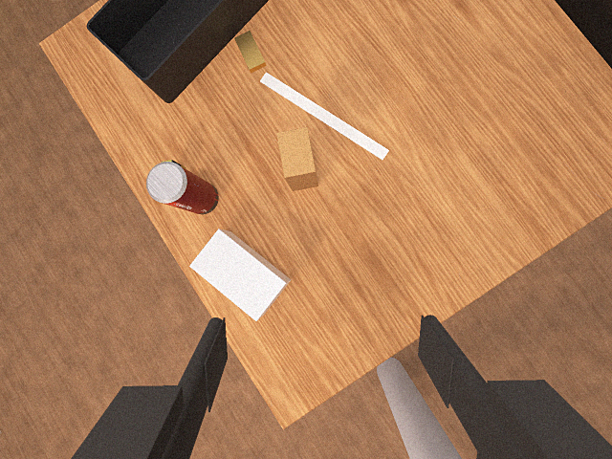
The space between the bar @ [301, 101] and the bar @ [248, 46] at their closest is 1.1 centimeters.
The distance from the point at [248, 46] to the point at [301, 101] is 12.6 centimeters.
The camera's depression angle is 84°.
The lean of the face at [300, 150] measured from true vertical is 90°.
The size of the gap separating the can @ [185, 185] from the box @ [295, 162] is 11.8 centimeters.
